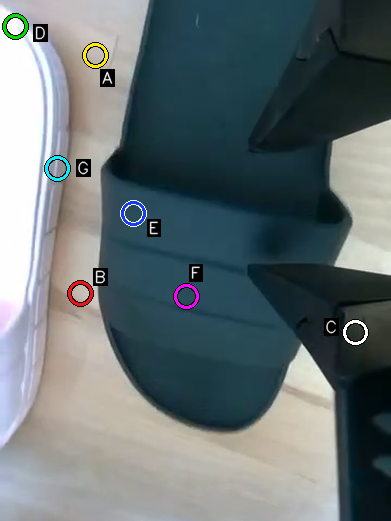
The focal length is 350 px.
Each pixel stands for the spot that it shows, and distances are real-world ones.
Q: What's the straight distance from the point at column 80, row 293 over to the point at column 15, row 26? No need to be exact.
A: Roughly 12 centimetres.
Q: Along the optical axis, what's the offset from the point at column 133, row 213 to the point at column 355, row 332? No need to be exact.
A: Roughly -8 centimetres.
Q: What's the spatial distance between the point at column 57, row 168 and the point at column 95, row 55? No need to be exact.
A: Roughly 6 centimetres.
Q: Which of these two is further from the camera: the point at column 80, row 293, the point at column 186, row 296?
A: The point at column 80, row 293.
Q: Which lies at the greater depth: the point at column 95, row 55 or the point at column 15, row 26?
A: The point at column 95, row 55.
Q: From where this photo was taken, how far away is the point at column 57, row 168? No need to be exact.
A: Roughly 16 centimetres.
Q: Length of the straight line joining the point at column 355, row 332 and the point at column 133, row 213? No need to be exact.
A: Roughly 9 centimetres.
